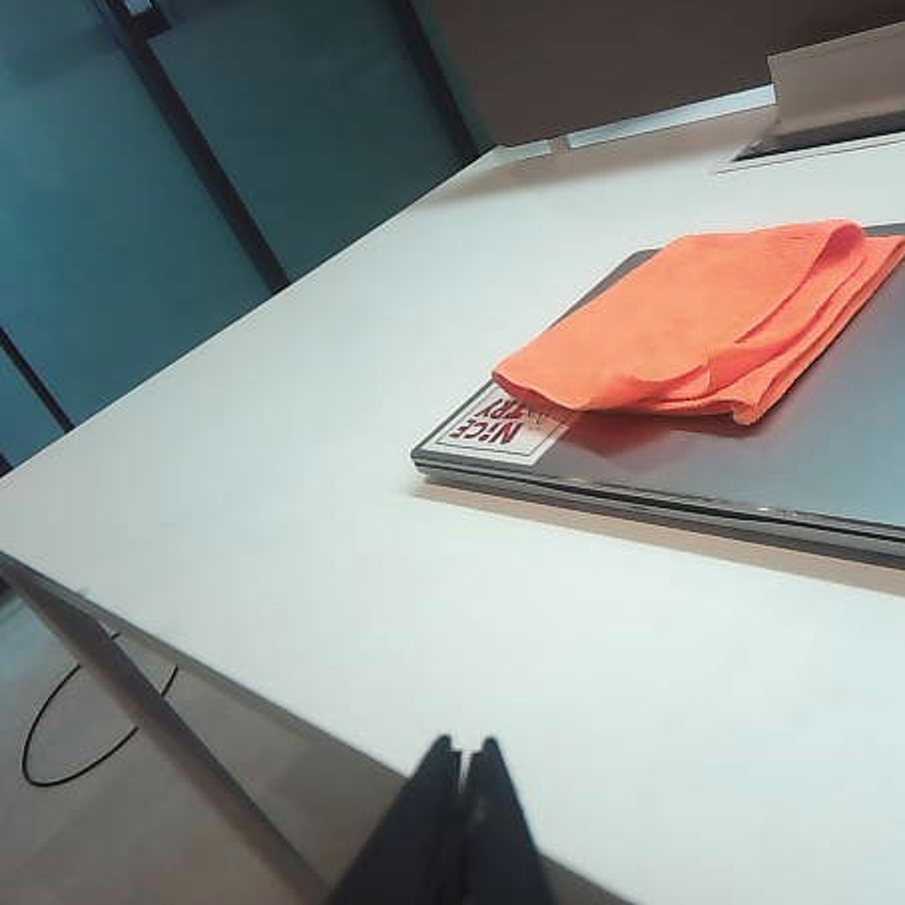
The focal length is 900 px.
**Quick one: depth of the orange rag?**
17.3 inches

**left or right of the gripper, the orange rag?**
right

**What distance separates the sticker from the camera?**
18.7 inches

